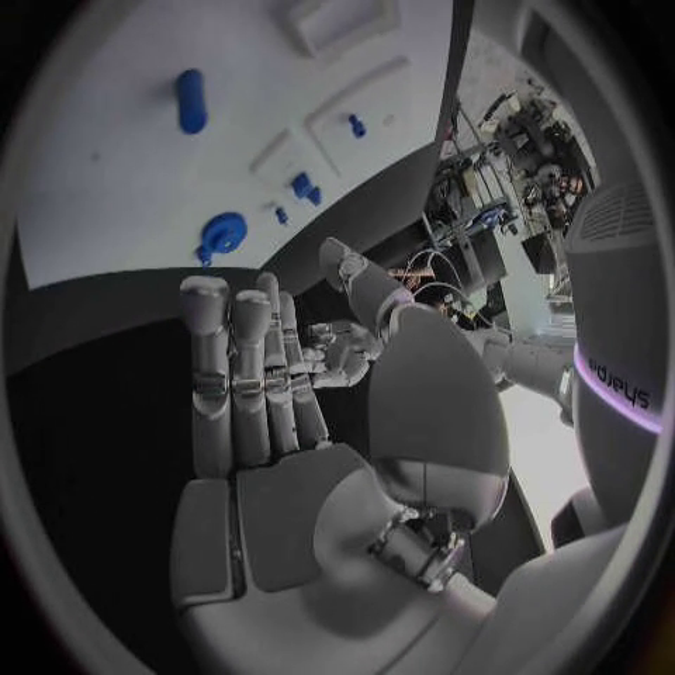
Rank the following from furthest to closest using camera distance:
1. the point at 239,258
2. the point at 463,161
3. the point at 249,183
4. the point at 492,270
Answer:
the point at 492,270, the point at 463,161, the point at 239,258, the point at 249,183

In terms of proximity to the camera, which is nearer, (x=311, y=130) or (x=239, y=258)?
(x=311, y=130)

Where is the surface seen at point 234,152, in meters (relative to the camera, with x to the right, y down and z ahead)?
(-0.090, -0.135, 0.127)

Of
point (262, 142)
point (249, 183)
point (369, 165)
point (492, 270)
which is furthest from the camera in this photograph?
point (492, 270)

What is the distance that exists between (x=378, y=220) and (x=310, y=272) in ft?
0.833

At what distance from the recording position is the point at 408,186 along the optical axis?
34.8 centimetres

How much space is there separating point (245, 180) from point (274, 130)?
58 mm

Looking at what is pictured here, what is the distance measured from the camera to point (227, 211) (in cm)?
18.8

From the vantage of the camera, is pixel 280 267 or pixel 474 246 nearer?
pixel 280 267

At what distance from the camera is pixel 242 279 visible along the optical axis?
0.391 m

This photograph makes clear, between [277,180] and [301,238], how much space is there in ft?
0.580

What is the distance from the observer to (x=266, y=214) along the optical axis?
0.237 meters

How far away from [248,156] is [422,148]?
274 millimetres

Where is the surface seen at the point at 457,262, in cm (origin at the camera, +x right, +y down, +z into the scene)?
(85.2, -40.6, 108.1)

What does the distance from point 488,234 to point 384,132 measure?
1.394 m

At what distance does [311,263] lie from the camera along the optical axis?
1.754 feet

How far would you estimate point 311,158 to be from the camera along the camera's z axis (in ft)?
0.593

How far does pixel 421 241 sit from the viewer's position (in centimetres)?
119.9

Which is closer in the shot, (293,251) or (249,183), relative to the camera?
(249,183)

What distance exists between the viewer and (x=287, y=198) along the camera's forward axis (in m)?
0.231

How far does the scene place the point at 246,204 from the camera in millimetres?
197

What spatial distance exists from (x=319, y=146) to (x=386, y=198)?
0.827 ft

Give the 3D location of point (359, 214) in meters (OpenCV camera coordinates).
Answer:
(0.060, -0.220, 0.387)
